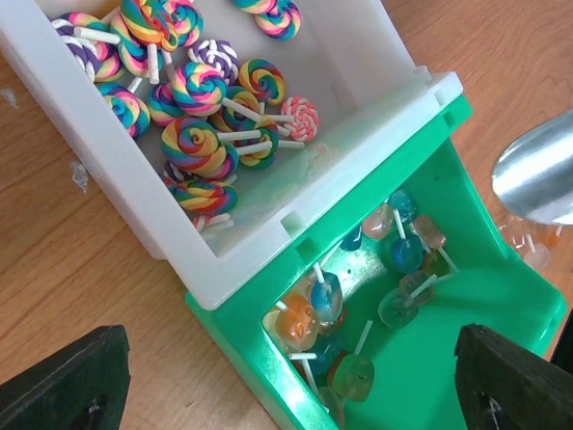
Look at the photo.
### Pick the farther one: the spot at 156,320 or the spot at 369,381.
The spot at 369,381.

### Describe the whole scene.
Two open plastic bins, one white and one green, sit side by side on a brown wood-grain surface, each holding small toy-like lollipops. The ones in the white bin have colorful swirls, while those in the green bin are translucent. Dark gripper fingers show at the bottom corners, and a shiny metal object is at the right.

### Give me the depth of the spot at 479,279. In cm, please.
23.9 cm.

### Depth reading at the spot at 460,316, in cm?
22.2 cm.

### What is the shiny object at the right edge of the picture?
A rounded silver metal object, like a spoon

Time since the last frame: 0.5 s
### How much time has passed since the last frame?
0.5 s

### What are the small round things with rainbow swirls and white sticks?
Swirl lollipops, possibly miniature toys

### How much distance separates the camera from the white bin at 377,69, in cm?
21.8 cm.

